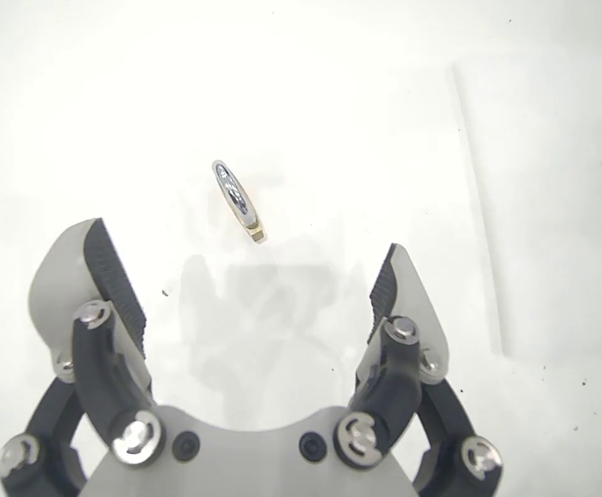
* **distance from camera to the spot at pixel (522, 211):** 8.3 inches.
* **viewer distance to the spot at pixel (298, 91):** 8.1 inches.
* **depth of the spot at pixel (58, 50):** 7.7 inches.
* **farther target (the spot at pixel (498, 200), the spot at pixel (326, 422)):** The spot at pixel (498, 200).
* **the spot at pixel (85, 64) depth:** 7.8 inches.
